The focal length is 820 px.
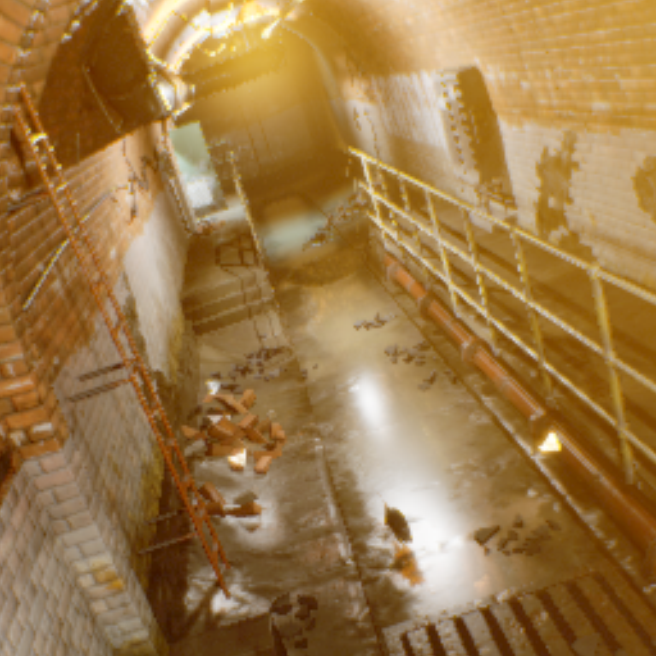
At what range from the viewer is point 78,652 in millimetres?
3994

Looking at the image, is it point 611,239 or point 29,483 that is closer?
point 29,483

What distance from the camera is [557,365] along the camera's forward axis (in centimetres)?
644

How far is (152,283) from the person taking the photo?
35.2 ft

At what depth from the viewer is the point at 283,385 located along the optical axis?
1037 cm

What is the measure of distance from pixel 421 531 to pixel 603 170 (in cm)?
355

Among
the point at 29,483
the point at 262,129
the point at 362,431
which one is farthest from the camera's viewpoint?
the point at 262,129

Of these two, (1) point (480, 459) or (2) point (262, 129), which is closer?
(1) point (480, 459)

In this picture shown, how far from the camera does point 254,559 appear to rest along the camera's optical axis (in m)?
6.48

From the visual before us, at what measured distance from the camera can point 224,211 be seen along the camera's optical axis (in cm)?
2050

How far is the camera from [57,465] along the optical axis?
4197 millimetres

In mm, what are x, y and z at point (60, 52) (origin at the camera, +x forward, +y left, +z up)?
(5813, 1852, 1838)

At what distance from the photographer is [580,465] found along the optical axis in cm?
597

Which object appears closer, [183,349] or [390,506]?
[390,506]

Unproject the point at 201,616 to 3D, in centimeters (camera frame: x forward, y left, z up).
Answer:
(561, 92, -208)

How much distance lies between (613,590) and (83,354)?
4080 mm

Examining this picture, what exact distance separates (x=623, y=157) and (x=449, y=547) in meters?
3.48

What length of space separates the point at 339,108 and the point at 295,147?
3905 millimetres

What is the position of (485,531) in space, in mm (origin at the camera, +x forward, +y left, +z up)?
(6264, -1202, -1601)

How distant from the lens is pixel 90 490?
4442 millimetres

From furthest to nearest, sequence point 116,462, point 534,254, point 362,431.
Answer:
point 534,254 → point 362,431 → point 116,462

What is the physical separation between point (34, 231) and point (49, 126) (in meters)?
0.96

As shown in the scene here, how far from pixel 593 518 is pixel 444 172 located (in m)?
8.58
